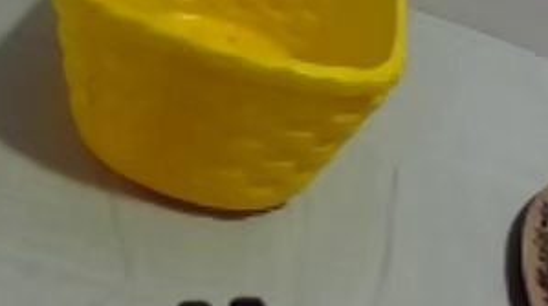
Need to know the nearer one: point (354, 191) or point (224, 11).
Point (354, 191).
Would you say point (193, 246) lies more than 90 centimetres from where the camera is? Return a boolean.
False
Find out if point (435, 149) is farther than 100 centimetres from the camera
Return a boolean.
False
In three-dimensional space, how far apart are point (65, 149) and point (354, 191)? Report lengths in cm. Roughly is fine. Say it as you would aloud.
Nineteen centimetres.
Does the camera see point (65, 149) from a shorter distance than point (264, 127)? Return a boolean.
False
